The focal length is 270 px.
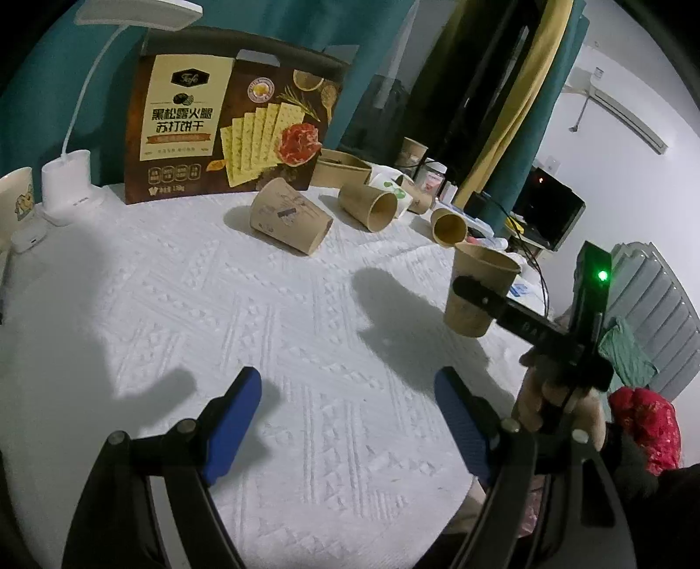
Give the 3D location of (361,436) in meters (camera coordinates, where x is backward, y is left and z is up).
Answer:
(-0.182, -0.011, -0.102)

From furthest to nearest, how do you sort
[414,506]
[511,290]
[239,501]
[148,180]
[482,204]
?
[482,204], [511,290], [148,180], [414,506], [239,501]

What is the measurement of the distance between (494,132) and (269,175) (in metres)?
0.99

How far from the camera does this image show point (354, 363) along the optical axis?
0.23 metres

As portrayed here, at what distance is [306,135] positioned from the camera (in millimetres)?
390

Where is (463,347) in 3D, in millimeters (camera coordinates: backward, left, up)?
(-302, -143, -59)

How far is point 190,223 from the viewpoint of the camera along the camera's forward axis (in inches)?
11.50

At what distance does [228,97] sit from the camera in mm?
263

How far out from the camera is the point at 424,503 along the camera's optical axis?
15.1 centimetres

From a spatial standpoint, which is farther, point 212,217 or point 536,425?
point 212,217

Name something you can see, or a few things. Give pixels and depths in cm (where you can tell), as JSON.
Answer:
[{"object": "white lamp", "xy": [70, 184]}, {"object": "cracker box", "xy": [231, 131], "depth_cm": 30.7}, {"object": "cloth", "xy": [263, 307], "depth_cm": 24.1}]

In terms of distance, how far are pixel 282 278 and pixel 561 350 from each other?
27.2 cm

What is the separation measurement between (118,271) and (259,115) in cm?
28.8

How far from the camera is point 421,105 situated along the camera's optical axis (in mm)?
1022

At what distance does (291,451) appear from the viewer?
157mm

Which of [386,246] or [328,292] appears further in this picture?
[386,246]

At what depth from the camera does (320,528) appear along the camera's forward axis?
121mm

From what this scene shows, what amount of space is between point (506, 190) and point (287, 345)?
1191 mm
